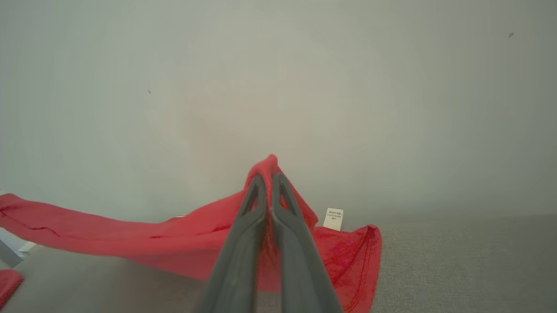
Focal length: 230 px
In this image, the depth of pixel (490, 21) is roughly 28.8 centimeters.
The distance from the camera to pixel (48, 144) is 58.4 centimeters.
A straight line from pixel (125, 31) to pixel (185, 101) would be 15.2 centimeters long.
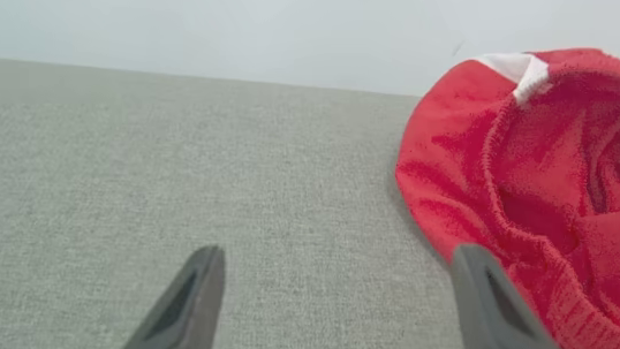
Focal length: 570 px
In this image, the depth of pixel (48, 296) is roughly 21.0 centimeters.
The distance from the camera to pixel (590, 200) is 26.0 centimeters.
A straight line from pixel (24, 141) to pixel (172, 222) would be 10.9 centimeters long.
